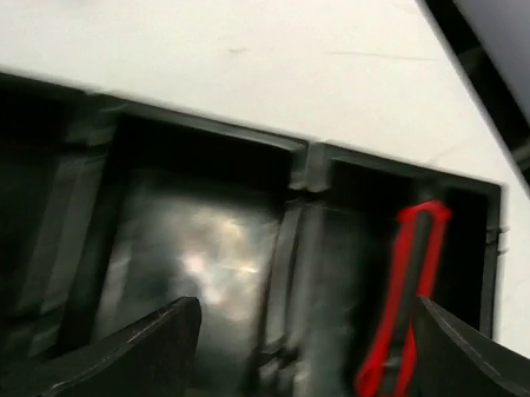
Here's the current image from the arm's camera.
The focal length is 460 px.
| fingertip proximity the black tray at 120,207 or the red-and-black utility knife at 385,372 | the red-and-black utility knife |
